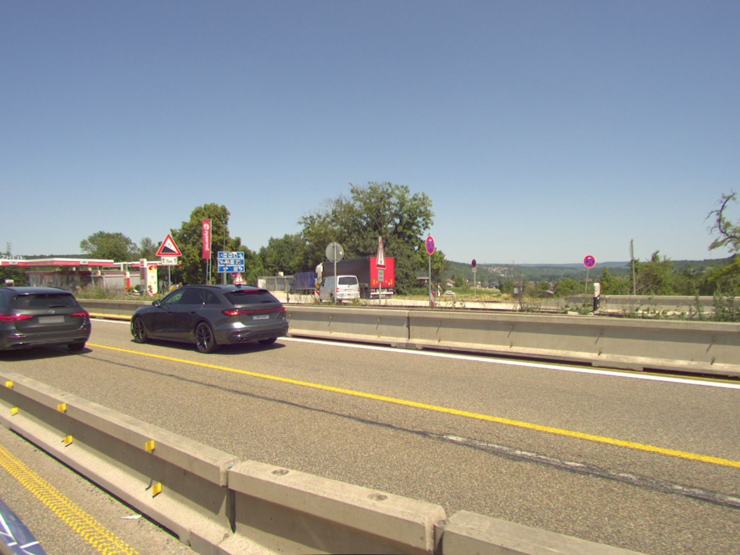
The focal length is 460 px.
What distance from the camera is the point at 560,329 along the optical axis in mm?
8152

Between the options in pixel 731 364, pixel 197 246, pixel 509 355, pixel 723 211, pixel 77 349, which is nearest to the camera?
pixel 731 364

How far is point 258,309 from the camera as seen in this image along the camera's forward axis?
926 cm

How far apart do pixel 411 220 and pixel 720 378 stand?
187ft

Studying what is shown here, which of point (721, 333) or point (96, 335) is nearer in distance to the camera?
point (721, 333)

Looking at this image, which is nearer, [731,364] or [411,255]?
[731,364]

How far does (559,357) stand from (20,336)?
9669 mm

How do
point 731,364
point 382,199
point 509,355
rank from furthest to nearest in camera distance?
point 382,199
point 509,355
point 731,364

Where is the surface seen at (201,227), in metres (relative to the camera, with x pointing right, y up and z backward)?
(-19.33, 5.60, -52.31)

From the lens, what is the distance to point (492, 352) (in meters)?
8.81

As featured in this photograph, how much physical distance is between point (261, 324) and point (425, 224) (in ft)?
186

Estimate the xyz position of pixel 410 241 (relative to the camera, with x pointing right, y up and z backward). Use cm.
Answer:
(544, 467, -6200)

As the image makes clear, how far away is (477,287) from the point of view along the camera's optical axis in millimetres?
10466

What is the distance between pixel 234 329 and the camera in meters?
9.13

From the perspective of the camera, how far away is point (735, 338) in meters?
6.78

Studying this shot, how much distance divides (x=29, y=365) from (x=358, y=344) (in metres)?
6.56

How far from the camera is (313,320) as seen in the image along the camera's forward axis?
11.8 meters

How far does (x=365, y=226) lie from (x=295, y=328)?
5127 cm

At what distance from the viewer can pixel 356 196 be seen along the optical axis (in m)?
59.0

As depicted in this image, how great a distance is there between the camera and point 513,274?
1020 centimetres

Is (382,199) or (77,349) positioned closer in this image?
(77,349)

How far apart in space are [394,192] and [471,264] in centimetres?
3046

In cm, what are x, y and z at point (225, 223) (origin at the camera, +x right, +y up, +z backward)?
(-1786, 648, -5652)
